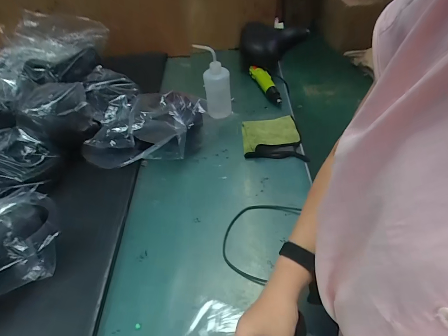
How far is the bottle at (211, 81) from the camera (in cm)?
79.4
